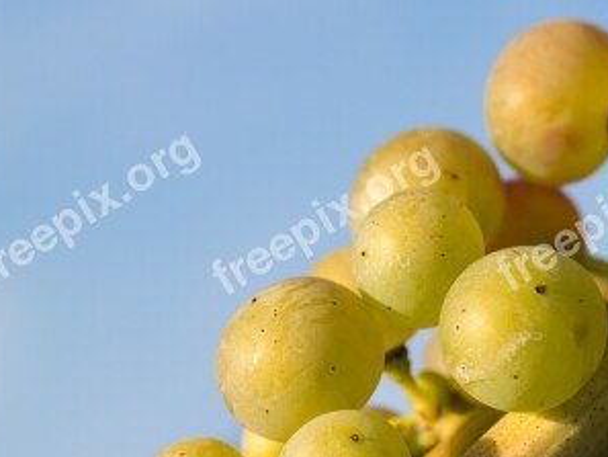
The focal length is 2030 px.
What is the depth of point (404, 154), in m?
0.158
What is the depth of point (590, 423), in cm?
14.1
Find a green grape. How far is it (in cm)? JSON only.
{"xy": [299, 355], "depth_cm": 14.2}
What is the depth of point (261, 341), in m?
0.143
